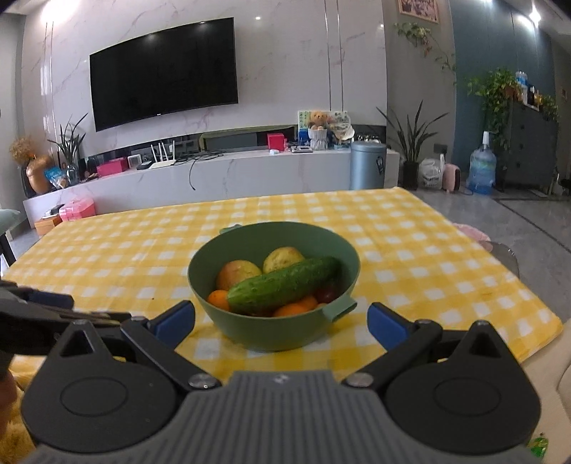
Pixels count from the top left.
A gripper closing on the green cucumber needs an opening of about 3.5 centimeters.
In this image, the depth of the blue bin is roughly 161.7 centimeters.
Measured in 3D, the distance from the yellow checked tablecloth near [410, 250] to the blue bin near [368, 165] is 131.5 centimeters.
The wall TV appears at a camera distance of 150.8 centimeters.
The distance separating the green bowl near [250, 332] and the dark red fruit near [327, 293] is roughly 11.8 centimeters.
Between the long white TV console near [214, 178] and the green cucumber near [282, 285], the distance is 167.4 centimeters.
